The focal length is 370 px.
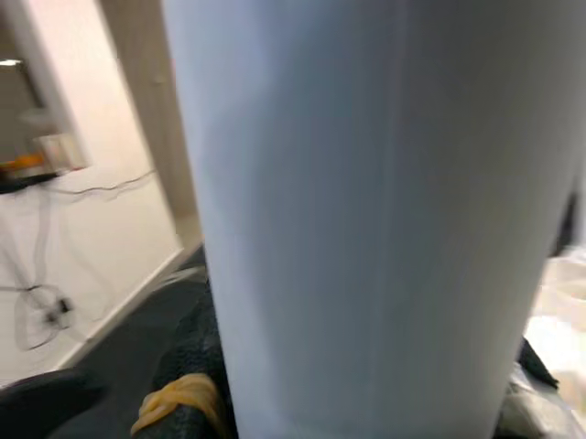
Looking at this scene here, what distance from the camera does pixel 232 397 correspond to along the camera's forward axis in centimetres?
6.8

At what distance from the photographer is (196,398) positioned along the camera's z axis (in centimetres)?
6.1

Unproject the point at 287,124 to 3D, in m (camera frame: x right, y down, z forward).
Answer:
(-0.001, -0.011, 0.046)

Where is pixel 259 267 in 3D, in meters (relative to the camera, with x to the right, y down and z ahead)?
(-0.005, 0.008, 0.055)

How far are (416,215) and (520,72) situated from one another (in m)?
0.02

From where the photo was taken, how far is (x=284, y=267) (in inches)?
2.06

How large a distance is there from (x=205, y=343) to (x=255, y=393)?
0.01 meters

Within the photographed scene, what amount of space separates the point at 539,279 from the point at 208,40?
59 mm

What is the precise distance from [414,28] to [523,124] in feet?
0.06

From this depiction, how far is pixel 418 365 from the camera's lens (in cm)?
5.5

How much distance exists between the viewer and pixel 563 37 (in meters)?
0.04

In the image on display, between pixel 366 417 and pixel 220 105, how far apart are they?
51mm

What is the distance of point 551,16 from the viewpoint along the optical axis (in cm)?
4.0

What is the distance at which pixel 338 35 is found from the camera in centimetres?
4.1

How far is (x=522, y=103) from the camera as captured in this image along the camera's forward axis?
1.75 inches

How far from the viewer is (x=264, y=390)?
6.2 centimetres

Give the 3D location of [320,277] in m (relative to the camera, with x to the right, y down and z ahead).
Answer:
(0.004, 0.009, 0.052)
